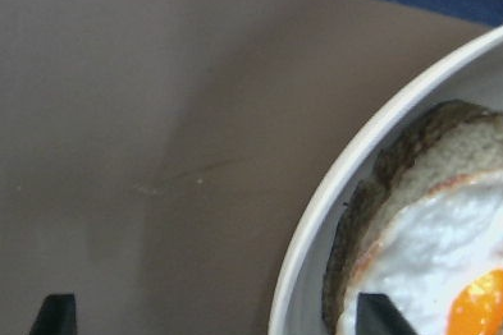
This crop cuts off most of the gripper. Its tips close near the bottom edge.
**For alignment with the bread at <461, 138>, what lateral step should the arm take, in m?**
0.073 m right

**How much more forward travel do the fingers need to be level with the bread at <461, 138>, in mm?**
16 mm

